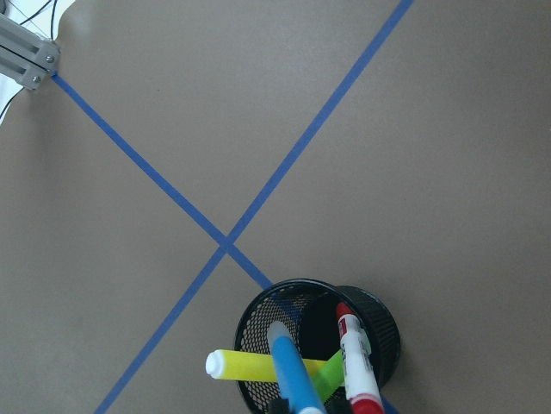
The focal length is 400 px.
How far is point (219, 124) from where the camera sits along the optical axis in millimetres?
400

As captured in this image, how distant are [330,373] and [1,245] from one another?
1.563ft

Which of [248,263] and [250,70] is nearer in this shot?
[248,263]

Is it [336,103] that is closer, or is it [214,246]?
[336,103]

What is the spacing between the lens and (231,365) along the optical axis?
0.717 feet

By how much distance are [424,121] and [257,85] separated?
16.2 cm

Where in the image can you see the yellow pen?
(254,366)

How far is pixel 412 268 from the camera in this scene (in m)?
0.299

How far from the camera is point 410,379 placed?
286 mm

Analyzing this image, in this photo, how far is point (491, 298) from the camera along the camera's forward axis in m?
0.274

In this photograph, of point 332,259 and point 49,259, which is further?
point 49,259

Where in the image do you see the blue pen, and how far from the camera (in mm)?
(292,373), 186 mm

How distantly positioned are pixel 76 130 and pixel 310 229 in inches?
13.22

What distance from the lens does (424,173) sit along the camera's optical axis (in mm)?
308

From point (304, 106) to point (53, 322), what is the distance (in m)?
0.364

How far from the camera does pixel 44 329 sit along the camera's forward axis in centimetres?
45.1

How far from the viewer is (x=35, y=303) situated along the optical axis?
0.465 metres

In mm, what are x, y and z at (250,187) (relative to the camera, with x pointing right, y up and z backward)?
(-23, 17, -371)

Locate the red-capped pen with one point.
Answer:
(353, 355)

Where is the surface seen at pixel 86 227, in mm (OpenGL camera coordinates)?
(-216, -25, -452)
